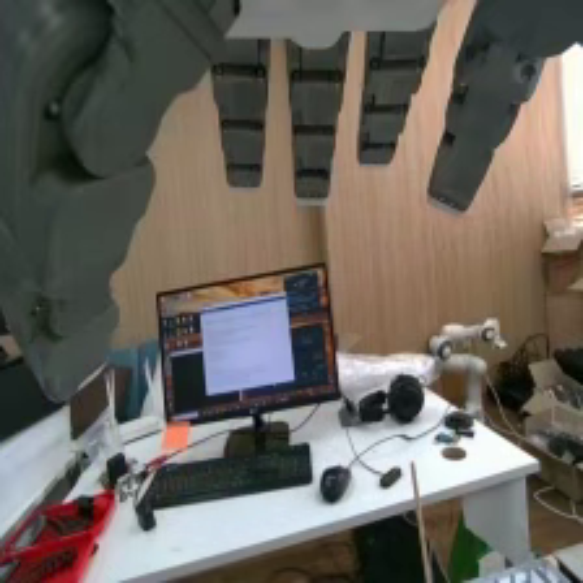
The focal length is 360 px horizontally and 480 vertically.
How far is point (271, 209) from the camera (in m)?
2.678
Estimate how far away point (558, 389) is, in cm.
228.3
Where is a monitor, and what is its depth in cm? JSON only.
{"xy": [256, 344], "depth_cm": 107.8}
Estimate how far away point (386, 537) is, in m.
1.185
